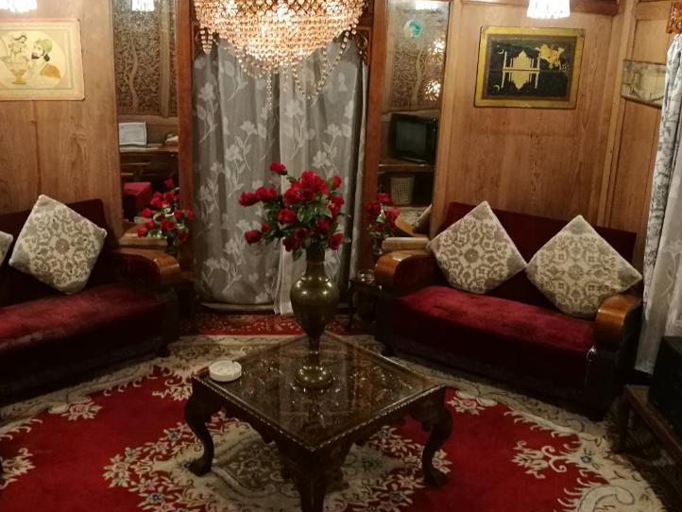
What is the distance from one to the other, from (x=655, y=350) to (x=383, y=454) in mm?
1562

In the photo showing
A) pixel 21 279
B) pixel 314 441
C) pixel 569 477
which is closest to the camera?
pixel 314 441

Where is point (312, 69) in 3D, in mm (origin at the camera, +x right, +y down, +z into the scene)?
(-184, -1180, 4335)

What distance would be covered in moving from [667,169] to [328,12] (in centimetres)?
194

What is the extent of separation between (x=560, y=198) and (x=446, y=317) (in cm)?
136

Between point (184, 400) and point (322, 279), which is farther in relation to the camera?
point (184, 400)

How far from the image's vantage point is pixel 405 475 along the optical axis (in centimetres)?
310

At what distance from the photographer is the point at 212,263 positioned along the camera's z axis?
4690mm

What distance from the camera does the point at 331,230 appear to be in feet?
9.34

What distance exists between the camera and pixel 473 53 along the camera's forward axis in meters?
4.36

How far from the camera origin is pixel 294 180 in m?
2.84

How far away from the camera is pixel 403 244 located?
471 centimetres

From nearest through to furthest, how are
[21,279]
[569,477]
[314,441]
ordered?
[314,441], [569,477], [21,279]

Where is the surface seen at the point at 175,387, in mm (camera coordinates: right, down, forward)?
(-896, 709, 3728)

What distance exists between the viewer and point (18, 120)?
164 inches

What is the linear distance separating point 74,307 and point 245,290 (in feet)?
4.24

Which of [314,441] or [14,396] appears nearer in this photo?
[314,441]

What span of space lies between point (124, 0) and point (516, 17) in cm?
272

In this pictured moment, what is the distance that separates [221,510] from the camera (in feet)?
9.25

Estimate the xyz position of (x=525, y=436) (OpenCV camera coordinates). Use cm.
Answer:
(88, 86, 344)

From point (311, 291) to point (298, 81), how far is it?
1.91m

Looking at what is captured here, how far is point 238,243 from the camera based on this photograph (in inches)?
183

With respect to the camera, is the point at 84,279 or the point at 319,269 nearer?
the point at 319,269
